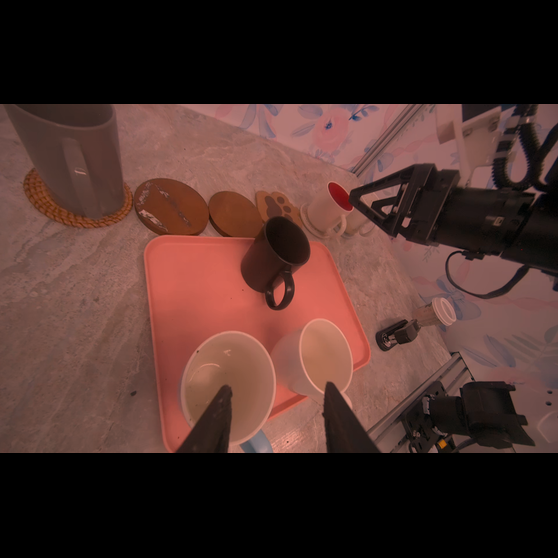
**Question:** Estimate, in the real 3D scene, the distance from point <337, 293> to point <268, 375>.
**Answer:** ~11.9 inches.

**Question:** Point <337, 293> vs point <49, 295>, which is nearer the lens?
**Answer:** Point <49, 295>.

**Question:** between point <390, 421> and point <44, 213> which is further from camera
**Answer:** Point <390, 421>.

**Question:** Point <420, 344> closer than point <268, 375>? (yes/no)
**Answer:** No.

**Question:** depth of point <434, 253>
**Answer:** ~25.7 inches.

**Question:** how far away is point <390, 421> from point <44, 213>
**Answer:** ~24.1 inches.

